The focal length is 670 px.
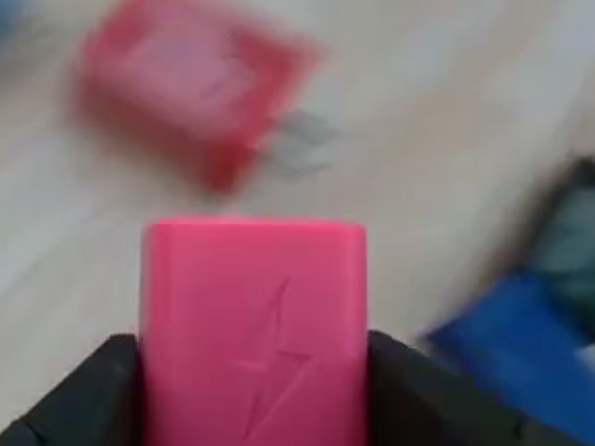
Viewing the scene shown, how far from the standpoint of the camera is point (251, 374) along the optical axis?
3.52 inches

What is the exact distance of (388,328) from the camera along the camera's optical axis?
0.658 ft

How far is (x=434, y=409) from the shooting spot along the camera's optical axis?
0.079 m

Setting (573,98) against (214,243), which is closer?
(214,243)

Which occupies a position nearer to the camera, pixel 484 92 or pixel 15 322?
pixel 15 322

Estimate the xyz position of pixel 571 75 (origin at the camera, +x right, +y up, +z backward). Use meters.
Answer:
(0.103, 0.057, -0.281)

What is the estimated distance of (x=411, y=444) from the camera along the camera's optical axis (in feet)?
0.274

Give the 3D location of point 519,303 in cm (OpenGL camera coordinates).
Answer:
(6.1, -2.3, -20.1)

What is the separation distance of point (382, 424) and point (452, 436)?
0.019 m

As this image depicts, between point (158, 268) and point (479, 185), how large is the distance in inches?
6.63

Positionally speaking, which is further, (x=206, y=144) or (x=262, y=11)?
(x=262, y=11)

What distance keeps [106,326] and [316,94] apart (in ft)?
0.352

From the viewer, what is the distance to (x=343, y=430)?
91 millimetres

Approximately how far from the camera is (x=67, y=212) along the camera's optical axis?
0.582 feet

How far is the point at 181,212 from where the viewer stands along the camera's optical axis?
7.51 inches

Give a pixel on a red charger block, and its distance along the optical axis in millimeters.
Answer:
[253, 357], 90 millimeters

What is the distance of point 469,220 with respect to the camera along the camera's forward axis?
23.0 cm
